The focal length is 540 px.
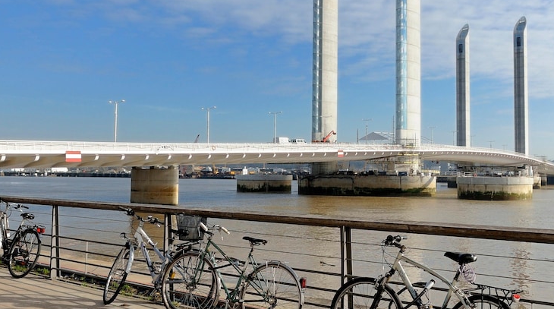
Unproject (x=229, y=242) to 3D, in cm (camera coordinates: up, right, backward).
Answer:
(-300, -161, -1826)

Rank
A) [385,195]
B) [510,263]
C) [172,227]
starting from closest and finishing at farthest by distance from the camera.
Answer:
[172,227]
[510,263]
[385,195]

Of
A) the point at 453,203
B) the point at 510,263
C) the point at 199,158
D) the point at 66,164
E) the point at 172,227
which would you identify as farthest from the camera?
the point at 453,203

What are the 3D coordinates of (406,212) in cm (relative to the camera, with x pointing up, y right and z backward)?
(-395, 875, -3595)

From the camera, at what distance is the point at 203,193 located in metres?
69.6

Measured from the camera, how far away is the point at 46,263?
7558 millimetres

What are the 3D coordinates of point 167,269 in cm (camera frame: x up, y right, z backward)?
(-104, -99, -485)

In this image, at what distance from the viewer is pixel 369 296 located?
13.2 ft

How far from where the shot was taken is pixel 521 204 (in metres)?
49.6

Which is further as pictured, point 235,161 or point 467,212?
point 235,161

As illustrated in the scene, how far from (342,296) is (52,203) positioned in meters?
3.93

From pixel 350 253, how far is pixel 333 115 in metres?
68.6

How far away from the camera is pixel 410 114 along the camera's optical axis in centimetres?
7046

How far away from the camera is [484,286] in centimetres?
332

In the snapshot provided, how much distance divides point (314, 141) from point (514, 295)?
6715cm

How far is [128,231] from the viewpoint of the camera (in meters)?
22.9

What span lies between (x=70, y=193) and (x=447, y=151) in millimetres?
45149

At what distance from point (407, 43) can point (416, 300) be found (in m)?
71.2

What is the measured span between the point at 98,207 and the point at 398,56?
6852 cm

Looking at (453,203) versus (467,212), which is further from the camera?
(453,203)

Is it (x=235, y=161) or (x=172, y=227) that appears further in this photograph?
(x=235, y=161)

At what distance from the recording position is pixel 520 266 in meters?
14.3

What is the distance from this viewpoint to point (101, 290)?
19.2ft
